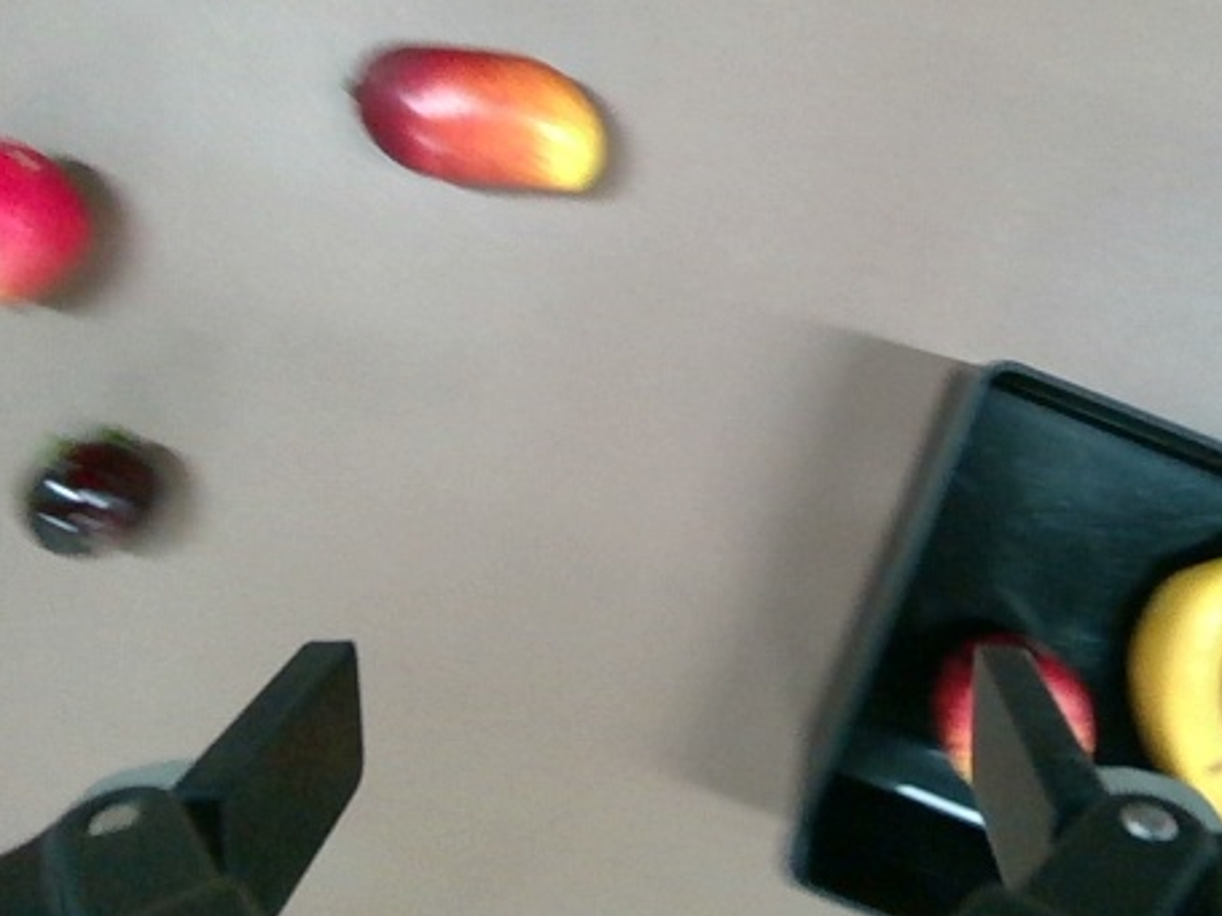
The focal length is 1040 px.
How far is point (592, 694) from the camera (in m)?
0.544
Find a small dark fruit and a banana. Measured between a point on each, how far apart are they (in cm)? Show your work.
Small dark fruit: at (98, 490), depth ≈ 50.8 cm
Banana: at (1204, 689), depth ≈ 48.6 cm
Difference in the image plane ≈ 54.1 cm
Depth difference = 50.8 - 48.6 = 2.2 cm
Straight-line distance = √(difference in the image plane² + depth difference²) = √(54.1² + 2.2²) = 54.1 cm
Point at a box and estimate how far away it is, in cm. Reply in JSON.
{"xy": [898, 713], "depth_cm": 53.6}
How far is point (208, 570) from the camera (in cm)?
55.1
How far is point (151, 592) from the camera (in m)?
0.553
